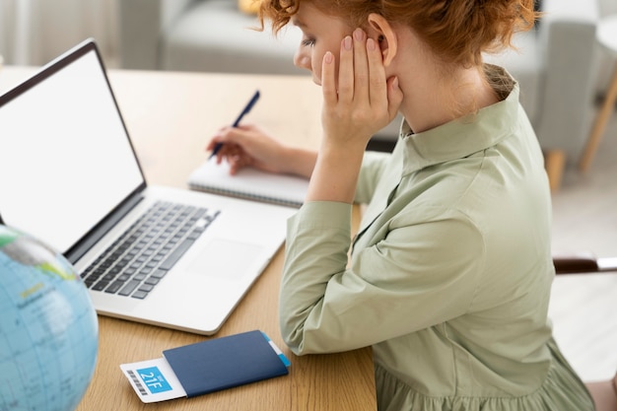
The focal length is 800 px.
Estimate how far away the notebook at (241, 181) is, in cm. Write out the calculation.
Edge pixels: (191, 173), (306, 193)
True size: about 20.4 cm
Size in the image = sqrt((306 - 191)^2 + (193 - 173)^2) = 117 px
Distance from the camera = focal length * true size / size in the image = 800 * 20.4 / 117 = 139.5 cm
